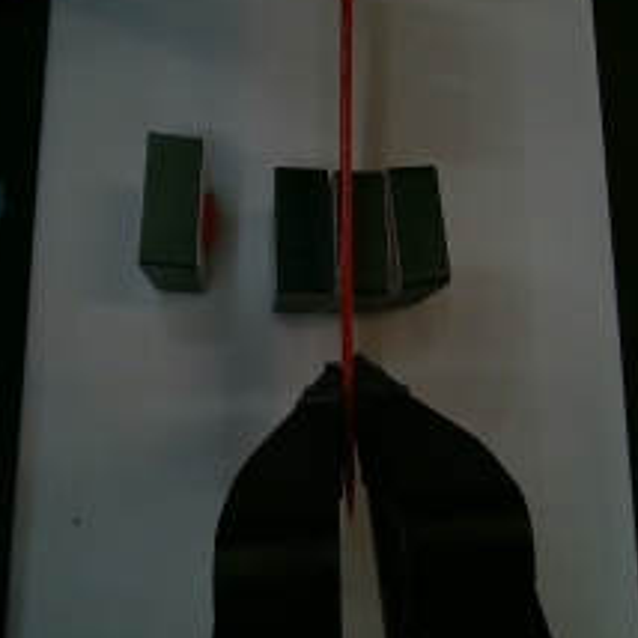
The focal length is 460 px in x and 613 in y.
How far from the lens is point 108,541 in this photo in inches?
6.76

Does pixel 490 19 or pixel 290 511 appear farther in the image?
pixel 490 19

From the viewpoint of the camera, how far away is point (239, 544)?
7.2 cm

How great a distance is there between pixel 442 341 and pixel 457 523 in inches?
5.02

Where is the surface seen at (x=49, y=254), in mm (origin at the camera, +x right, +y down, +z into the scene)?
(-106, -19, 183)

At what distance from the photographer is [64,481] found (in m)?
0.173

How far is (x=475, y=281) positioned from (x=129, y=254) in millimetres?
145

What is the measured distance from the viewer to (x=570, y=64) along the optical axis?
21.7 cm

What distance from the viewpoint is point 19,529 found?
170 millimetres

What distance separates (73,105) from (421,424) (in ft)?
0.580

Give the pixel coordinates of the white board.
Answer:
(520, 114)

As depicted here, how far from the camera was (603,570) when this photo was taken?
19.1cm

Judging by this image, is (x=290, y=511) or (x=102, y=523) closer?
(x=290, y=511)

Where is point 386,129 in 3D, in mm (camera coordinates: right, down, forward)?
(30, -63, 202)

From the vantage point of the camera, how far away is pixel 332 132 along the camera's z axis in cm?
19.7

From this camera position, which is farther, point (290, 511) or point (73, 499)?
point (73, 499)

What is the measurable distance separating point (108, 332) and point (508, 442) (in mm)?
167

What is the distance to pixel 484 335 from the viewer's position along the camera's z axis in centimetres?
19.7
